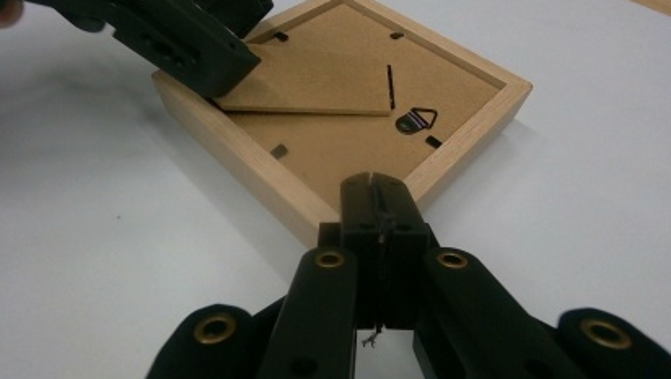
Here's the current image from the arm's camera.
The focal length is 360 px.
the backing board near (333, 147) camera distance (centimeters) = 13.7
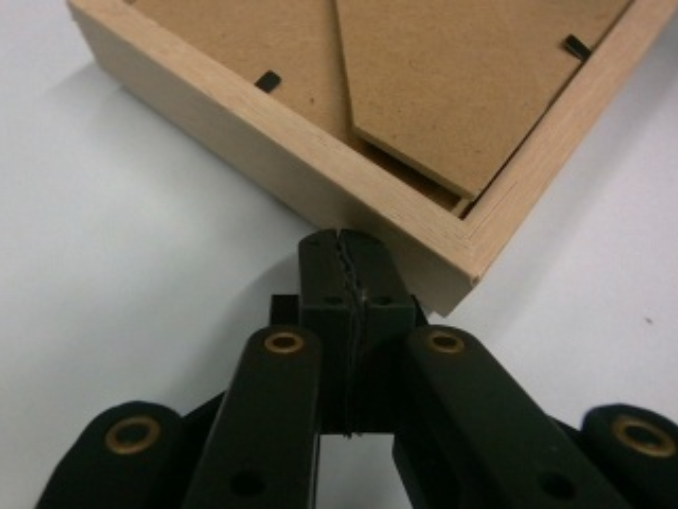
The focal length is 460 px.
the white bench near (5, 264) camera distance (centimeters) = 11.6
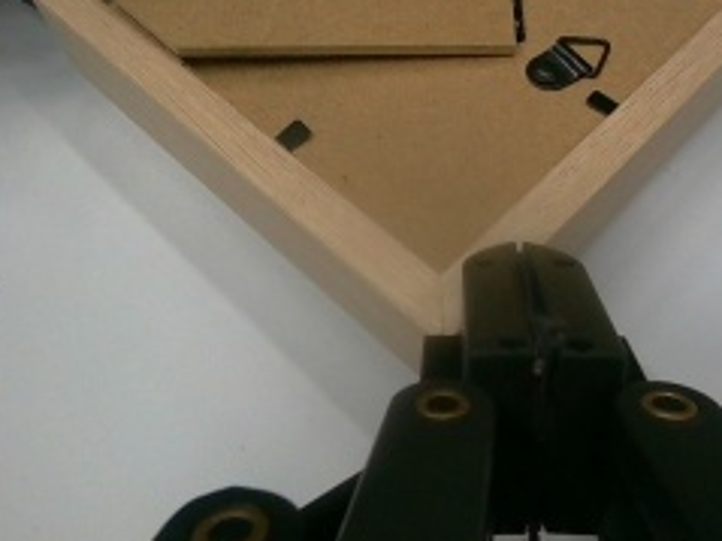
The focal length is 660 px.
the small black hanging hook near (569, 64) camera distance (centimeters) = 12.9
